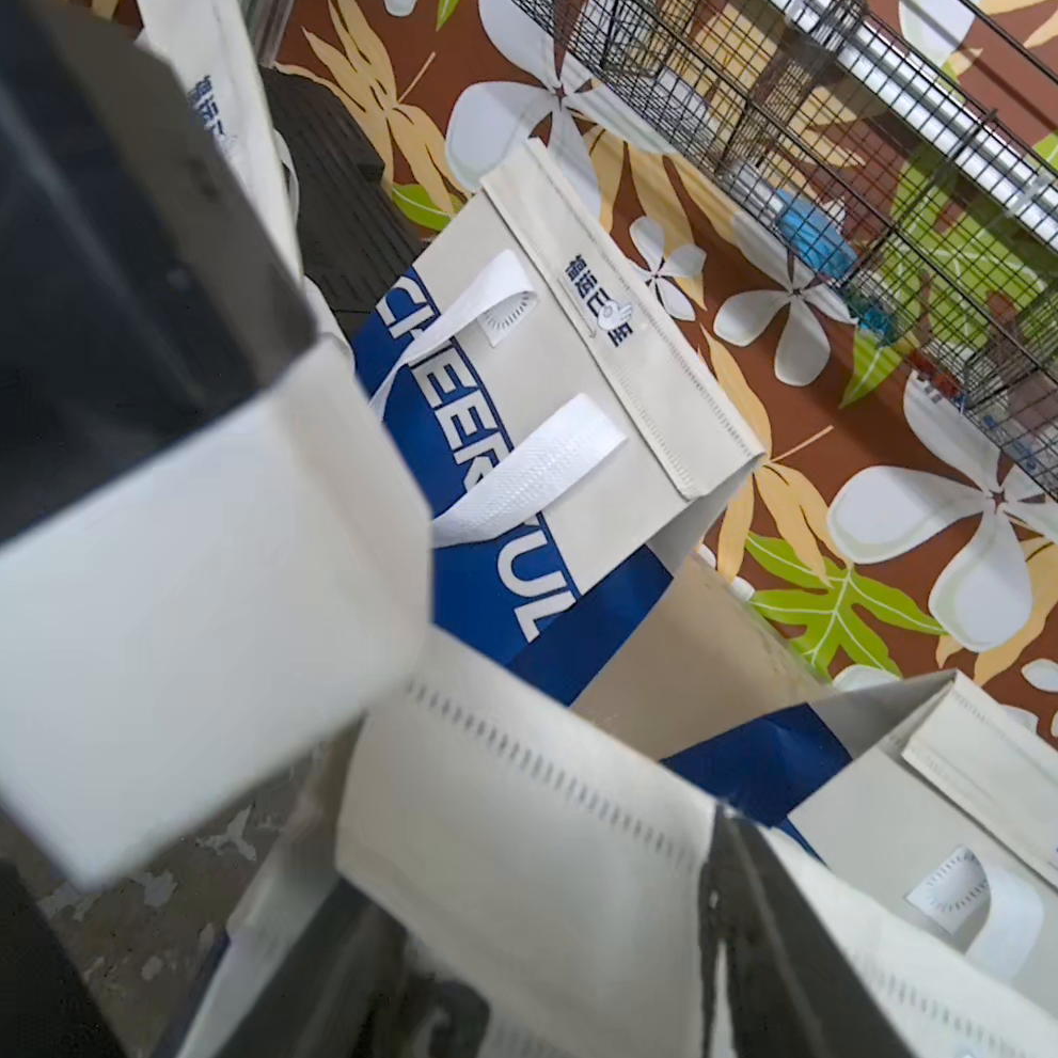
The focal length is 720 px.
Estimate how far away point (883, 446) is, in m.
0.629
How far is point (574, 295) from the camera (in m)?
0.313
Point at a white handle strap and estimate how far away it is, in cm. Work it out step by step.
Location: (566, 447)
Endpoints: (457, 544), (605, 413)
Span in the image = sqrt((605 - 457)^2 + (544 - 413)^2) = 198 px
True span: about 8.0 cm
Depth = focal length * true span / span in the image = 720 * 8.0 / 198 = 29.1 cm
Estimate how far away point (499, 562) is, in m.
0.302
